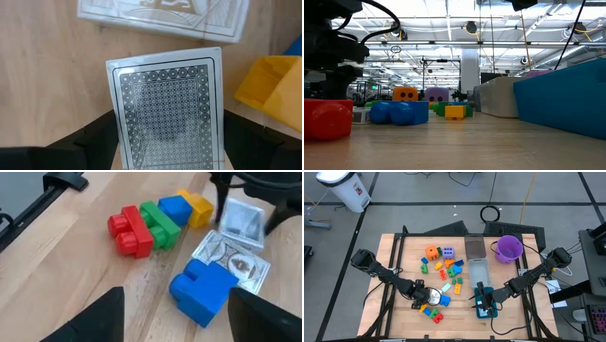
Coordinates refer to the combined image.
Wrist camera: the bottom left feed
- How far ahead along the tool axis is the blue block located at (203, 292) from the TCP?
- That'd be 17.6 centimeters.
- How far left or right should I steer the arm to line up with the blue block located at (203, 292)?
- That's 4.5 centimeters to the right.
